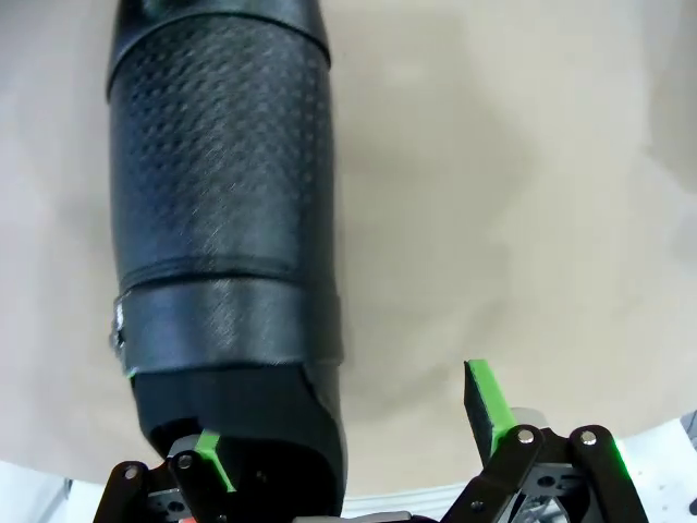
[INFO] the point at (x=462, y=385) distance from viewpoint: 22.6 centimeters
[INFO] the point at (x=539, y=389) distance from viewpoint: 23.6 centimeters
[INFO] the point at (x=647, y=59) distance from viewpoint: 14.1 centimeters
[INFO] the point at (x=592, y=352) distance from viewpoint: 22.5 centimeters
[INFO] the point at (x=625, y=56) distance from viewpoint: 14.1 centimeters
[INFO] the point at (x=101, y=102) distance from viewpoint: 13.9 centimeters
